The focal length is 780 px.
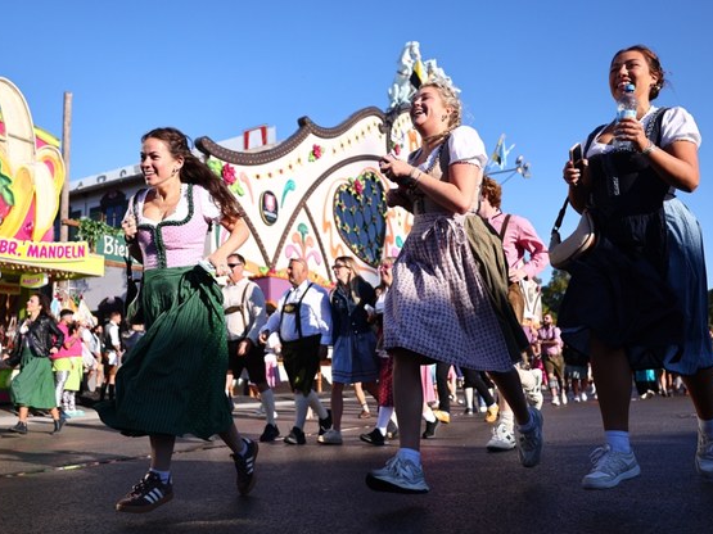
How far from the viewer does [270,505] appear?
3.52 m

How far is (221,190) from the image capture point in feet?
13.5

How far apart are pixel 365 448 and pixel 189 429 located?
3167mm

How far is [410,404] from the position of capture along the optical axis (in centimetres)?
339

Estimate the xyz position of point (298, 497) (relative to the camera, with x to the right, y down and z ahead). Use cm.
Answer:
(-27, 110, 372)

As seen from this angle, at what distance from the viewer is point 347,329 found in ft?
25.7

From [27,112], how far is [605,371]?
57.0ft

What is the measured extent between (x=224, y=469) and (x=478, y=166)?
2.69 meters

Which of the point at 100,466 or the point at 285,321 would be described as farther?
the point at 285,321

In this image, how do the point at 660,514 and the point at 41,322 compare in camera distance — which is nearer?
the point at 660,514

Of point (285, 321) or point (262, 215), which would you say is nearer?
point (285, 321)

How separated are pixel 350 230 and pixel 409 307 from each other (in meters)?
25.0

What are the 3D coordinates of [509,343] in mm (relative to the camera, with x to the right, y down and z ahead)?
(708, 354, 3619)

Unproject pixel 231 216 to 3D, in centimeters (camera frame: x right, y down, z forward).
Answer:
(-66, -27, 413)

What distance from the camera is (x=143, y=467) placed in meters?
5.25

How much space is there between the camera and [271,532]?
2891mm

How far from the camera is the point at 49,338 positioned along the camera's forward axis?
9.79 meters

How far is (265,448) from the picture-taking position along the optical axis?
6.52 meters

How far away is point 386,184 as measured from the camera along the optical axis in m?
30.7

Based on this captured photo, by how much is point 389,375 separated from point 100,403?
4119 millimetres

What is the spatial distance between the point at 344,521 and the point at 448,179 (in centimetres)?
156

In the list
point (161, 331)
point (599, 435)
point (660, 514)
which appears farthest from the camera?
point (599, 435)

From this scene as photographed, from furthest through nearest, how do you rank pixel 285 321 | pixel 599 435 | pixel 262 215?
pixel 262 215 > pixel 285 321 > pixel 599 435
